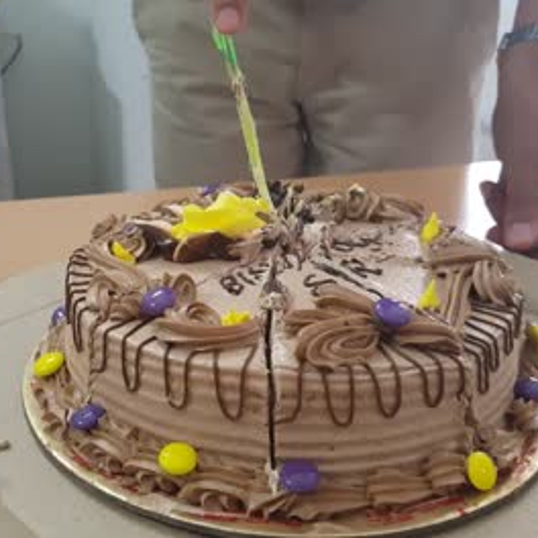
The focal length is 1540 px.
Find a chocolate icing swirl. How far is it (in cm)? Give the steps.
Pixel: (357, 331)
Edges: (284, 325), (457, 335)
Apparent size = sqrt((457 - 284)^2 + (335 - 325)^2) = 173 px
Real size ≈ 8.7 cm
Depth = focal length * real size / apparent size = 1540 * 8.7 / 173 = 77.4 cm
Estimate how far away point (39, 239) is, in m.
1.081
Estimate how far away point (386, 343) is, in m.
0.777
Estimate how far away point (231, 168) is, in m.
1.177
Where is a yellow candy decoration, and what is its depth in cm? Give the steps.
Pixel: (223, 217)
Edges: (172, 227), (270, 208)
Apparent size = sqrt((270 - 172)^2 + (227 - 208)^2) = 100 px
Real size ≈ 5.7 cm
Depth = focal length * real size / apparent size = 1540 * 5.7 / 100 = 87.8 cm
